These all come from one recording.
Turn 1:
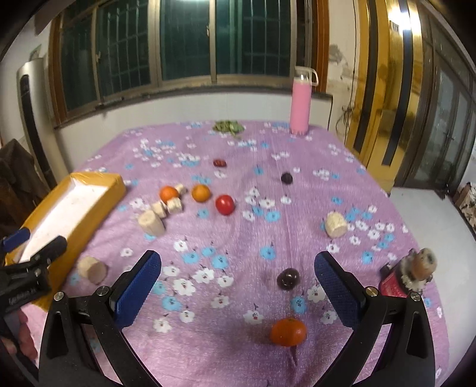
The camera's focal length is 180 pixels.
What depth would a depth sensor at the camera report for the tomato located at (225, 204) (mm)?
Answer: about 276 millimetres
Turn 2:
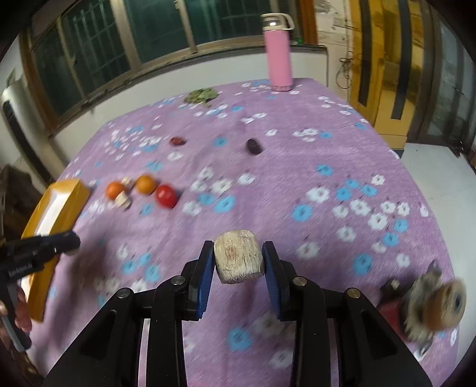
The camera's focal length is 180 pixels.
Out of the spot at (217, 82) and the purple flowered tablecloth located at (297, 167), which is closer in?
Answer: the purple flowered tablecloth located at (297, 167)
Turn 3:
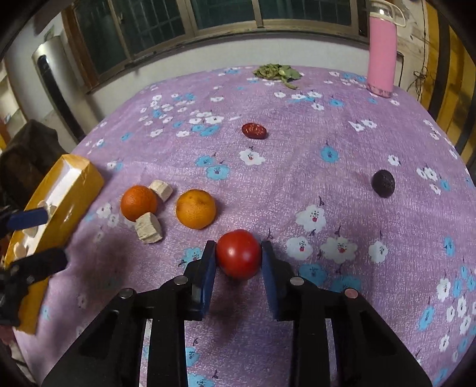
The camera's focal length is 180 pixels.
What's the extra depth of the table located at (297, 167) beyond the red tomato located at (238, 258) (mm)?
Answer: about 62 millimetres
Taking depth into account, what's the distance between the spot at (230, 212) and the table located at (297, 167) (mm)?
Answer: about 77 millimetres
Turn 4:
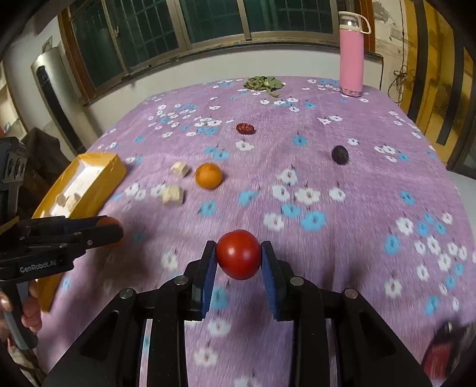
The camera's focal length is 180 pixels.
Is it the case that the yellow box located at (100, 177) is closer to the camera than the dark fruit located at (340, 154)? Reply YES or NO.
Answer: NO
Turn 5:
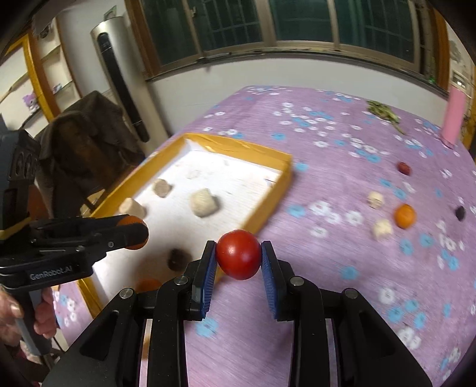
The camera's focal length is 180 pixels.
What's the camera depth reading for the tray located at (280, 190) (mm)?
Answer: about 218 millimetres
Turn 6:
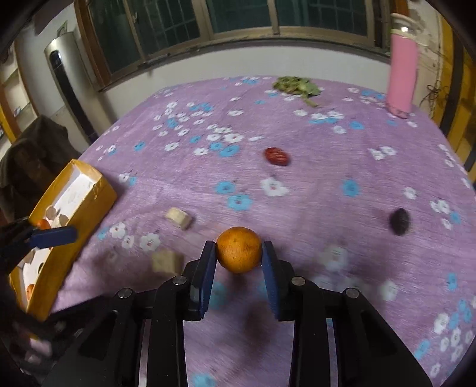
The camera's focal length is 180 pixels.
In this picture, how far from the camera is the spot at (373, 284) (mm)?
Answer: about 101 millimetres
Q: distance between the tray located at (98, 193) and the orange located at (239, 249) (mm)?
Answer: about 197 millimetres
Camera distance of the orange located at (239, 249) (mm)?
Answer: about 104 millimetres
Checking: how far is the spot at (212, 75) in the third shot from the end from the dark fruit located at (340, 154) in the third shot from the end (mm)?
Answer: about 1197 millimetres
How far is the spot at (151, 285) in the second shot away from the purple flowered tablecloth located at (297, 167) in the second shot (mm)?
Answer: about 228 millimetres
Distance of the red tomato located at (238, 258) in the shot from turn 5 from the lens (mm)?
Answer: about 103 millimetres
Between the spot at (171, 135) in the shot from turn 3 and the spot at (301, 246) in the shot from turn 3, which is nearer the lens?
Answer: the spot at (301, 246) in the shot from turn 3
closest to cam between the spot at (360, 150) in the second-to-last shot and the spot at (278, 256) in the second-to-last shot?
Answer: the spot at (278, 256) in the second-to-last shot
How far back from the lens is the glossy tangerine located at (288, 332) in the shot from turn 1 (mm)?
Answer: about 127 millimetres
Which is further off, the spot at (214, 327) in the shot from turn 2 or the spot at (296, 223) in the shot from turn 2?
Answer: the spot at (296, 223) in the shot from turn 2
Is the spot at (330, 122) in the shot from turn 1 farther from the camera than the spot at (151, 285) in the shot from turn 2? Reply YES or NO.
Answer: YES
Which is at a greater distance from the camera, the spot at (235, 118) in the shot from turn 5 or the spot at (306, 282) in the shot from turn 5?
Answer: the spot at (235, 118) in the shot from turn 5
